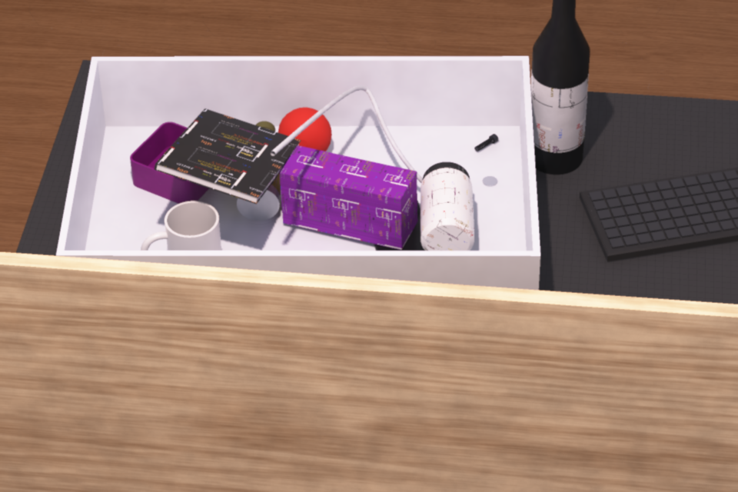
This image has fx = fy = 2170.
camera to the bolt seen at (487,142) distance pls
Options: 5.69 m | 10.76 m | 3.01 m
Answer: 3.01 m
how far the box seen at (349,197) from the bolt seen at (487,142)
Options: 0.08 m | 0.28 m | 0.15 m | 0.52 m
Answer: 0.28 m
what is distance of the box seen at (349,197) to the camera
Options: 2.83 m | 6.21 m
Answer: 2.83 m
